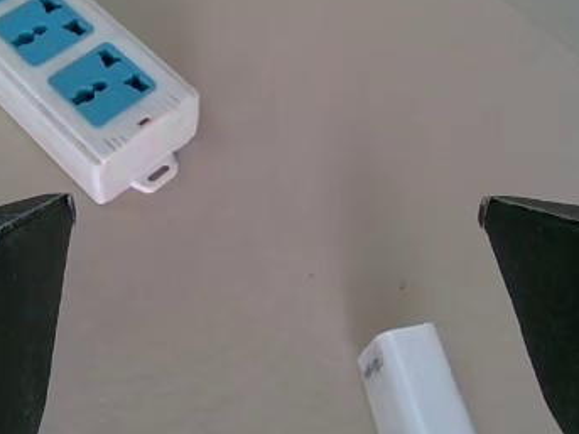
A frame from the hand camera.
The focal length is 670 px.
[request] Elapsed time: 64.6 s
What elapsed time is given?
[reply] 64.6 seconds
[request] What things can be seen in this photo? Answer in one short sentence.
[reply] A power strip, a white block-like object and two dark gripper fingers are on view over a plain surface.
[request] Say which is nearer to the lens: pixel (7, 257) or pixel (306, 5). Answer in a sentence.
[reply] The nearer to the camera, of pixel (7, 257) and pixel (306, 5), is pixel (7, 257).
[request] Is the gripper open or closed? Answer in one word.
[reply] Open
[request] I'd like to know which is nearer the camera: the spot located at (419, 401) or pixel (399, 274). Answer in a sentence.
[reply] When the spot located at (419, 401) and pixel (399, 274) are compared by distance to the camera, the closer is the spot located at (419, 401).
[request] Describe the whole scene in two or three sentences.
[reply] A plain, light beige-grey surface fills most of the view, with a white power strip with blue socket panels at the upper left. A plain white block-like object with a small dark smudge on its end lies near the bottom, right of centre. Two dark gripper fingers come in from the left and right edges.
